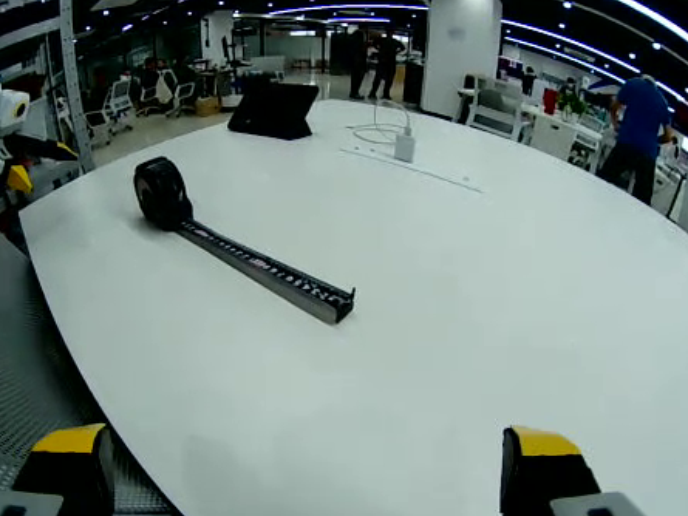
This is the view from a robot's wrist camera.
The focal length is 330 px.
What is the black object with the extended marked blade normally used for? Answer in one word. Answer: Measuring
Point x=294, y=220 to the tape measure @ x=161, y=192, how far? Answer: 0.6 feet.
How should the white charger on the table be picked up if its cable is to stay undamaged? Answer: Grip the plug body, not the cable.
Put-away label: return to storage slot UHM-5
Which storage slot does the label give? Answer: The label gives storage slot UHM-5.
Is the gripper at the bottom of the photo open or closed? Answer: The gripper is open.
